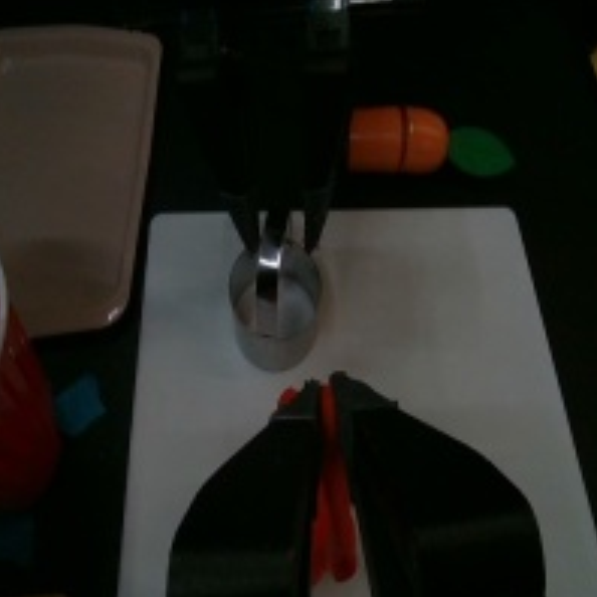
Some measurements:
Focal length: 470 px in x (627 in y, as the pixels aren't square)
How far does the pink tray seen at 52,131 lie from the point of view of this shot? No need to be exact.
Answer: 15 inches
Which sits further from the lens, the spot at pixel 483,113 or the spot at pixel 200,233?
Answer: the spot at pixel 483,113
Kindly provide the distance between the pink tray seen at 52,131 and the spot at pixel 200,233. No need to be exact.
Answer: 6 inches
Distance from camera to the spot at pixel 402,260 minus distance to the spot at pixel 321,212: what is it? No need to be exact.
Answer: 4 inches
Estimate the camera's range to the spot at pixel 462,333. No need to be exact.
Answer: 12 inches
